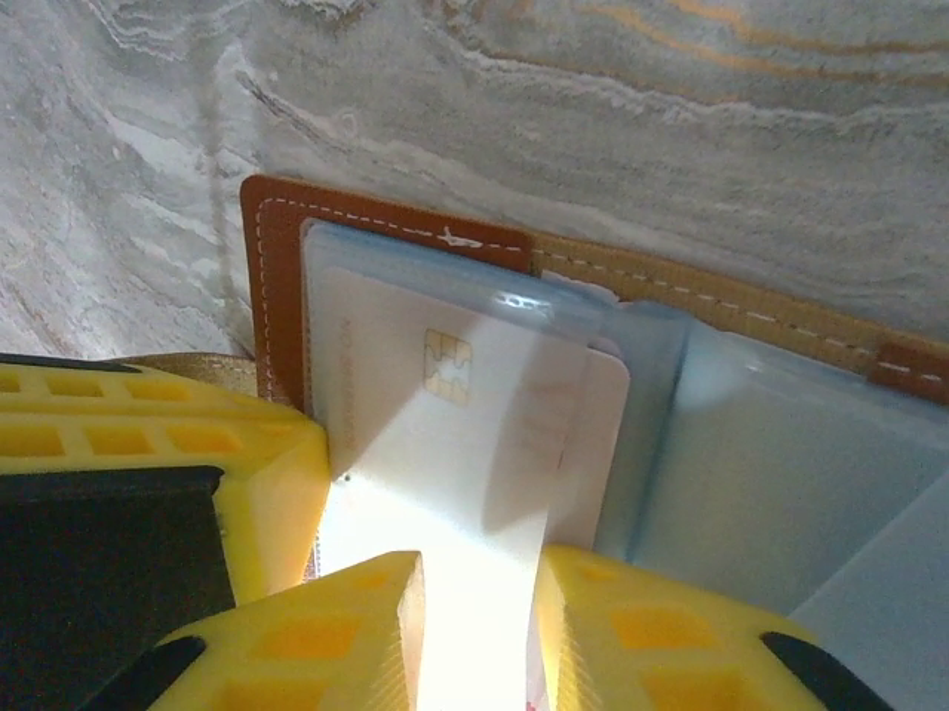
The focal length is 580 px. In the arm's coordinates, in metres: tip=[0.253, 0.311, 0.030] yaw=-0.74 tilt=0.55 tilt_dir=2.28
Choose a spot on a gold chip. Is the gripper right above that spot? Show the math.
Gold chip: at (448, 363)
Going straight down, the gripper lands at: (497, 557)
Offset right in the picture ≈ -0.008 m
Offset up in the picture ≈ 0.034 m
Picture right, in the arm's axes = (cos(yaw), sin(yaw)) = (cos(-0.74), sin(-0.74)) = (0.738, -0.674)
Picture up, in the arm's axes = (-sin(yaw), cos(yaw)) = (0.674, 0.738)
Move = offset right × picture right + offset up × picture up = -0.008 × (0.738, -0.674) + 0.034 × (0.674, 0.738) = (0.017, 0.030) m
Target = tip + move = (0.253, 0.311) + (0.017, 0.030) = (0.270, 0.341) m
Distance to move = √(0.017² + 0.030²) = 0.034 m
Lined up (within 0.02 m)? 0.034 ≥ 0.02, so no
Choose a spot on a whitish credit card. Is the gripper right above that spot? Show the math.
Whitish credit card: at (445, 428)
Going straight down, the gripper lands at: (497, 557)
Offset right in the picture ≈ -0.009 m
Offset up in the picture ≈ 0.023 m
Picture right, in the arm's axes = (cos(yaw), sin(yaw)) = (cos(-0.74), sin(-0.74)) = (0.738, -0.674)
Picture up, in the arm's axes = (-sin(yaw), cos(yaw)) = (0.674, 0.738)
Move = offset right × picture right + offset up × picture up = -0.009 × (0.738, -0.674) + 0.023 × (0.674, 0.738) = (0.009, 0.023) m
Target = tip + move = (0.253, 0.311) + (0.009, 0.023) = (0.262, 0.334) m
Distance to move = √(0.009² + 0.023²) = 0.025 m
Lined up (within 0.02 m)? 0.025 ≥ 0.02, so no
